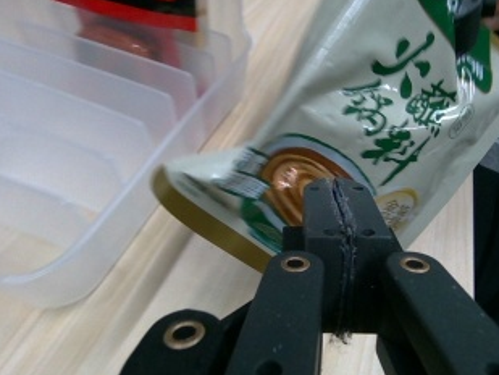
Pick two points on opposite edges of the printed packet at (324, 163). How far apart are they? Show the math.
Physical size ≈ 12.7 cm
Edge pixels: (238, 255), (454, 29)
Size in pixels = sqrt((454 - 238)^2 + (255 - 29)^2) = 313 px
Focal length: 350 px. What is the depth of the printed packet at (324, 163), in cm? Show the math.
Distance = focal length * physical size / size in pixels = 350 * 12.7 / 313 = 14.2 cm
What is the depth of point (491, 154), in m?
1.222
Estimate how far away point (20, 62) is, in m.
0.213
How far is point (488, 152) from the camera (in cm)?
122.3
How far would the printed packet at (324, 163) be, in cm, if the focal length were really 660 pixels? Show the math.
Distance = focal length * physical size / size in pixels = 660 * 12.7 / 313 = 26.8 cm
